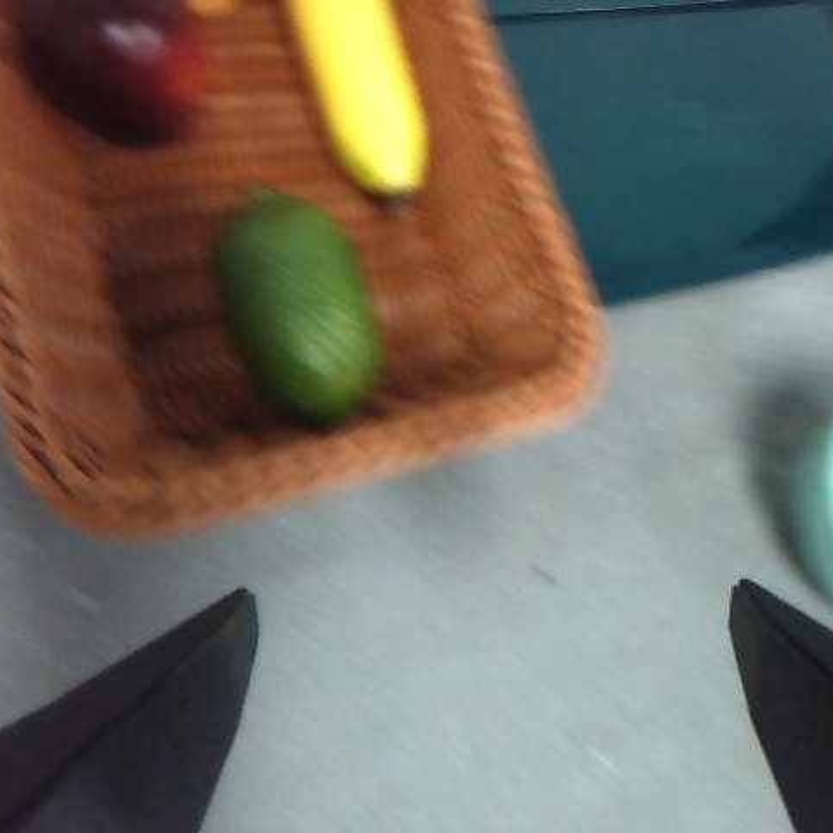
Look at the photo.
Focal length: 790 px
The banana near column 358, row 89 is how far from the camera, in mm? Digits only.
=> 308
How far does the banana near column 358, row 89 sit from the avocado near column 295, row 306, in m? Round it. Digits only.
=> 0.10
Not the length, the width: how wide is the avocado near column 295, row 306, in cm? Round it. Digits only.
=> 5
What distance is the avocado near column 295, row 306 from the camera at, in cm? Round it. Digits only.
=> 26
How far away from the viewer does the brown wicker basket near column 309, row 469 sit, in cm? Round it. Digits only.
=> 25
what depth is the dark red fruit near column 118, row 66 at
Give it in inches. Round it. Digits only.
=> 11
